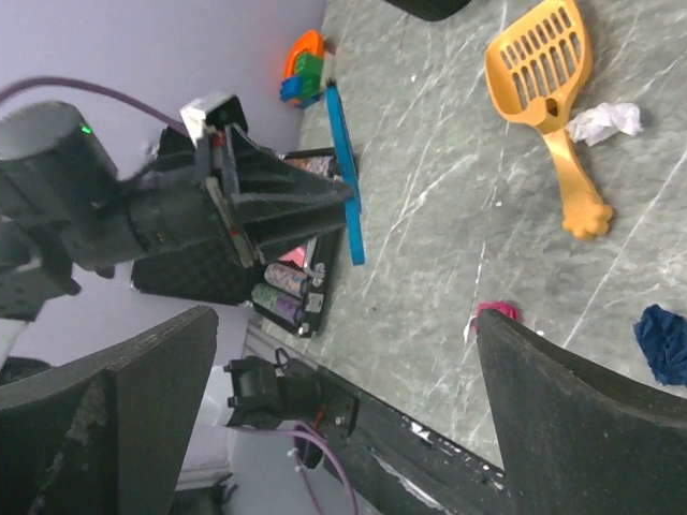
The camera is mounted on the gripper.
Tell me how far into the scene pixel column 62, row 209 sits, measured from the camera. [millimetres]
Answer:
approximately 303 millimetres
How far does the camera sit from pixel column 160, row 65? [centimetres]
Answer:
approximately 80.9 centimetres
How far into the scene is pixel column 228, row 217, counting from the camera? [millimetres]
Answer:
approximately 317 millimetres
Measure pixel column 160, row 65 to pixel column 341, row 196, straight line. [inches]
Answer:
approximately 25.4 inches
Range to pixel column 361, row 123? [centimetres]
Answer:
approximately 73.4 centimetres
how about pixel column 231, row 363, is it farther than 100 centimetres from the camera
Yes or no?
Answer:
no
